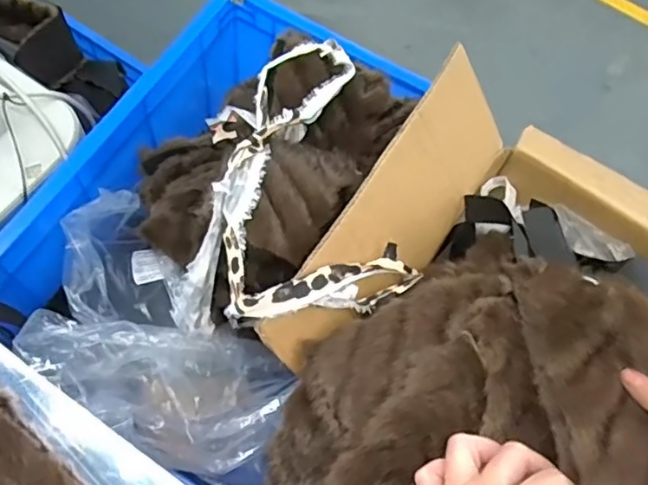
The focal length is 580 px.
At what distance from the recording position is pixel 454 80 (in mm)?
574

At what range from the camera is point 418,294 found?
474mm

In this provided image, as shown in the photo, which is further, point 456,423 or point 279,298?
point 279,298

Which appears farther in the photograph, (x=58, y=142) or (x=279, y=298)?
(x=58, y=142)

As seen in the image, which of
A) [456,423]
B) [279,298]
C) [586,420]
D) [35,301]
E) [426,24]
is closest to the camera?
[586,420]

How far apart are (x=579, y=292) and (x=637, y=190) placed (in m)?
0.371

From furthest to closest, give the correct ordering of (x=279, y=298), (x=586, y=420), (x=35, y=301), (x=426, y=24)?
(x=426, y=24), (x=35, y=301), (x=279, y=298), (x=586, y=420)

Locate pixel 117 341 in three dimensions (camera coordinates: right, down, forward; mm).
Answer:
(-179, 86, 505)

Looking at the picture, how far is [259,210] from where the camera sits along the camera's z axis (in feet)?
1.640

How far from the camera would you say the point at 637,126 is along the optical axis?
1707 mm

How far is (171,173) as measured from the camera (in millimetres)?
671

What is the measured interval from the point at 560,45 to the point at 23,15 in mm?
1454

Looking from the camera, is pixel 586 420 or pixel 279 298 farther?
pixel 279 298

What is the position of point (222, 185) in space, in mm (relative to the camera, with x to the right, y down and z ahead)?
(-85, -48, 490)

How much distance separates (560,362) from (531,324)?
0.038 m

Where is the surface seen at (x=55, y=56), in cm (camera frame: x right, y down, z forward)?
(-48.7, -33.6, 105.7)

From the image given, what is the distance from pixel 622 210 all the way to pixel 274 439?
45.1cm

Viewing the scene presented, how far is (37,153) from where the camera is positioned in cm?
64.8

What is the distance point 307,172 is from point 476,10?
1.416 m

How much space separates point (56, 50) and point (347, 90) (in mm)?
698

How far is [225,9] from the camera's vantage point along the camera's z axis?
712 mm

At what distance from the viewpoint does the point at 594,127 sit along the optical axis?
1.752 m

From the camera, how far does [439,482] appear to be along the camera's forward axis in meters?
0.336
